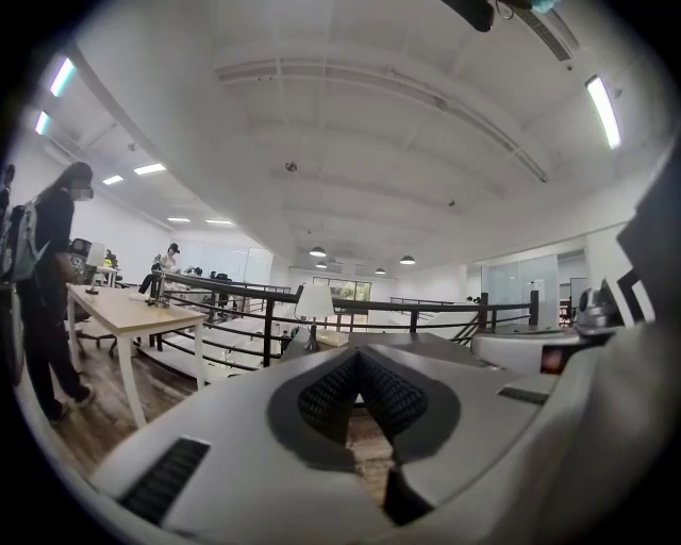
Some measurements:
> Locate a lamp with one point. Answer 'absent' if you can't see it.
[316, 310]
